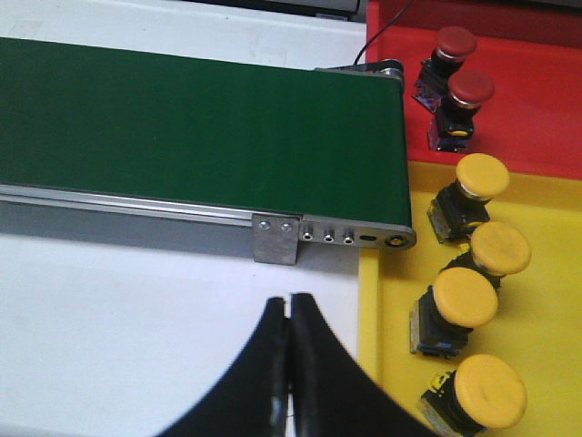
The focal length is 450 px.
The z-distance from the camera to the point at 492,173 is 32.6 cm.
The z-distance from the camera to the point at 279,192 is 31.6 cm.
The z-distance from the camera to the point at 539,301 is 35.5 cm.
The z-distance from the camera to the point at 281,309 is 10.3 cm.
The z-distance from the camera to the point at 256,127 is 34.8 cm.
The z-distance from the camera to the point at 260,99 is 36.5 cm.
